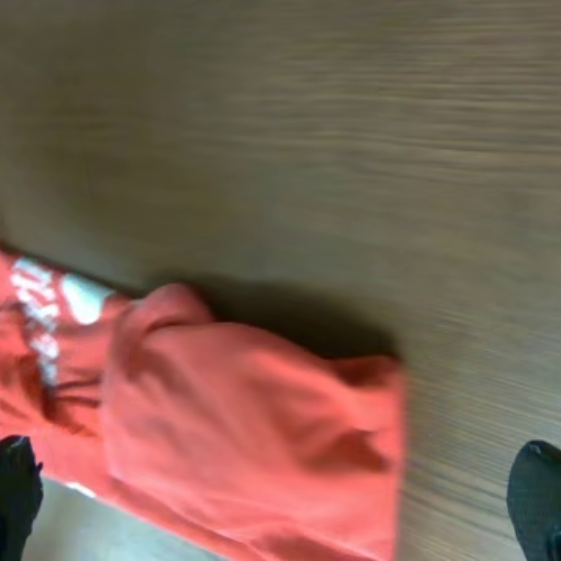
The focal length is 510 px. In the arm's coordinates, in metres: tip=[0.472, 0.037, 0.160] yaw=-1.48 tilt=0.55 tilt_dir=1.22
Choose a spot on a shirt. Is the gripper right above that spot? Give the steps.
Shirt: at (170, 405)
Going straight down, the gripper lands at: (450, 291)
Offset right in the image: about -0.155 m
Offset up in the image: about -0.086 m
Image right, in the arm's axes = (cos(yaw), sin(yaw)) = (cos(-1.48), sin(-1.48)) = (0.091, -0.996)
Image up, in the arm's axes = (-sin(yaw), cos(yaw)) = (0.996, 0.091)
Move = offset right * image right + offset up * image up = -0.155 * (0.091, -0.996) + (-0.086) * (0.996, 0.091) = (-0.100, 0.147) m
Goal = tip + move = (0.472, 0.037) + (-0.100, 0.147) = (0.372, 0.184) m
Length of the move = sqrt((-0.100)^2 + 0.147^2) = 0.178 m
Lined up (within 0.02 m)? 0.178 >= 0.02, so no
